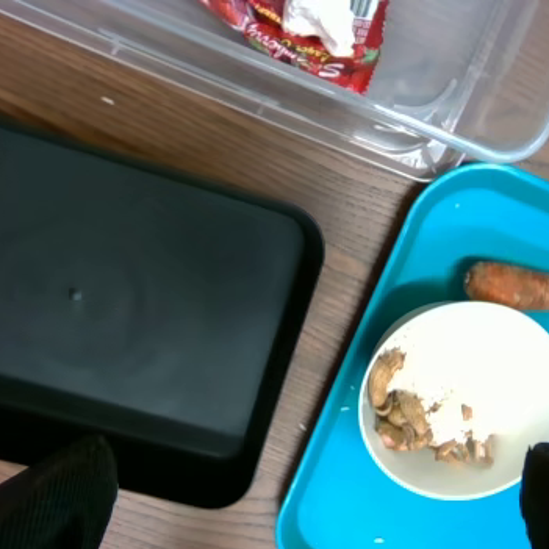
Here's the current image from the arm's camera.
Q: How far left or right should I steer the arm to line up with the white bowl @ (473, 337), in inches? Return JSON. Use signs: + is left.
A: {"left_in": -3.6}
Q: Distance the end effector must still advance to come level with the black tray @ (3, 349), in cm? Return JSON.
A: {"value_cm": 19.1}
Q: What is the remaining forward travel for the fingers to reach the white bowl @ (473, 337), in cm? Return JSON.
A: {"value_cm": 18.6}
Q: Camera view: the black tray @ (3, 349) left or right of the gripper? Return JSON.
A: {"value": "left"}
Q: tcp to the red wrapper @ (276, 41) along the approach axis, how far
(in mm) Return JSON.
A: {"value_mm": 210}
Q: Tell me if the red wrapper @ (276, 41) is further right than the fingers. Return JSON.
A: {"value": false}
